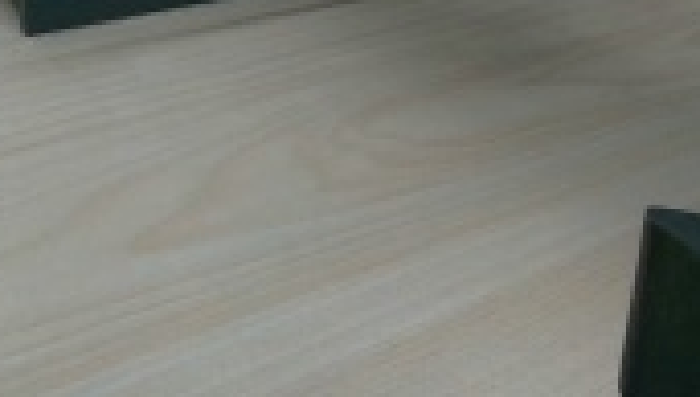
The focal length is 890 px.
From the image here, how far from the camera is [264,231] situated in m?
0.22

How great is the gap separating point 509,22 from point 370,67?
7.4 centimetres

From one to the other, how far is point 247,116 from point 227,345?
0.10 m

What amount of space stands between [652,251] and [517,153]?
0.18m

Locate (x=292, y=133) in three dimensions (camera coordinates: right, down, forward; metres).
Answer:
(-0.018, -0.019, 0.263)

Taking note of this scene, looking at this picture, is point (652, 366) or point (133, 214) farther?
point (133, 214)

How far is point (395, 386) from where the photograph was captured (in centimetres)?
19.0

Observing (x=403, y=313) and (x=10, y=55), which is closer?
(x=403, y=313)

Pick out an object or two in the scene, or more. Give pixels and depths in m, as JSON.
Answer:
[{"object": "table", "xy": [272, 210], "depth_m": 0.231}]

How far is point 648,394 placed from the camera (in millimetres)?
102

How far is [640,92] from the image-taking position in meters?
0.32

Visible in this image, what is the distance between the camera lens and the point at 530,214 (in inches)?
9.81

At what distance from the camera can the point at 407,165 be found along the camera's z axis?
25.9 centimetres

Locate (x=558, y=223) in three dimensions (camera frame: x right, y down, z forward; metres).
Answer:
(0.055, 0.006, 0.249)

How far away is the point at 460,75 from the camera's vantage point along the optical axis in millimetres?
309

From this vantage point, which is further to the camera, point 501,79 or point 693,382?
point 501,79

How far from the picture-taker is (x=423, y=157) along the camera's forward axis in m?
0.26

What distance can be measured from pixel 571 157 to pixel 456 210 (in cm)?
5.2
